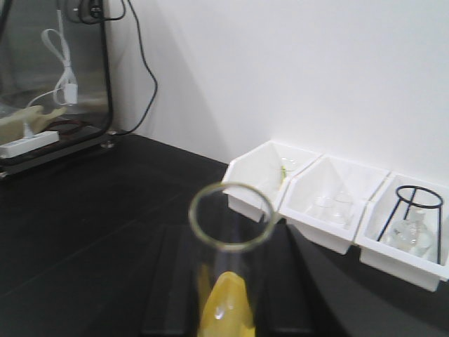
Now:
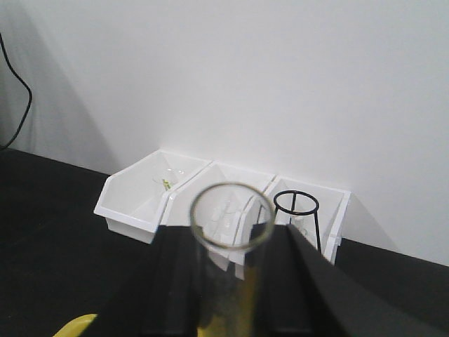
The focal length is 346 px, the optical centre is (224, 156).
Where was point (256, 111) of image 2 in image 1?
[376, 108]
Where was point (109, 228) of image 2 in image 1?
[229, 205]
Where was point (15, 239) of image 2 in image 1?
[152, 206]
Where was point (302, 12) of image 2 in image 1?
[438, 15]
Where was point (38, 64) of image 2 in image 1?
[167, 60]
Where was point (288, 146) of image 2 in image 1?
[407, 143]
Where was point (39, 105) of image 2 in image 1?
[162, 96]
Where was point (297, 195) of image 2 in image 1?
[417, 190]
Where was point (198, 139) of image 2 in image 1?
[311, 132]
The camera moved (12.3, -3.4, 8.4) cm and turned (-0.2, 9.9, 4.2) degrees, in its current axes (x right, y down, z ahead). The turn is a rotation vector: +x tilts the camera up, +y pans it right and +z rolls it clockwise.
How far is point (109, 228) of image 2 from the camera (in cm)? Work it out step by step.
In image 1: (229, 205)
Lens distortion: small
With the camera's turn undone = (229, 205) rotated by (0.2, -9.9, -4.2) degrees = (172, 206)
Shift in x = 172 - 109 = 63 px
Pixels from centre = 172 - 224 = -52 px
Depth = (focal length × move right - pixels from centre × move ahead) / shift = (346 × 12.3 - (-52) × 8.4) / 63 = (4255.8 - (-436.8)) / 63 = 4692.6 / 63 = 74.5 cm
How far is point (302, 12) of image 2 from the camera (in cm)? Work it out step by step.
In image 1: (438, 15)
Lens distortion: small
With the camera's turn undone = (438, 15) rotated by (0.2, -9.9, -4.2) degrees = (353, 13)
Shift in x = 353 - 302 = 51 px
Pixels from centre = 353 - 224 = 129 px
Depth = (focal length × move right - pixels from centre × move ahead) / shift = (346 × 12.3 - 129 × 8.4) / 51 = (4255.8 - 1083.6) / 51 = 3172.2 / 51 = 62.2 cm
